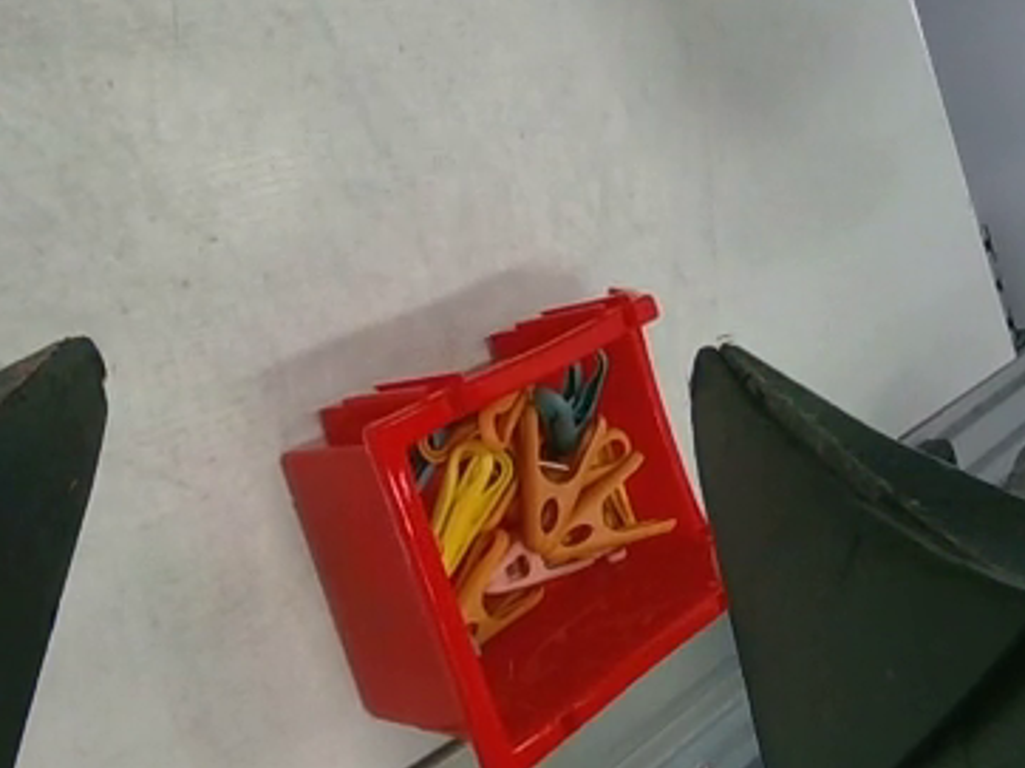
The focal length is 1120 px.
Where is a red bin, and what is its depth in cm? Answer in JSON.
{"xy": [516, 698], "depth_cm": 37.3}
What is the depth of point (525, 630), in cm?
41.9
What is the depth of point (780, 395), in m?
0.12
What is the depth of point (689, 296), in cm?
56.0
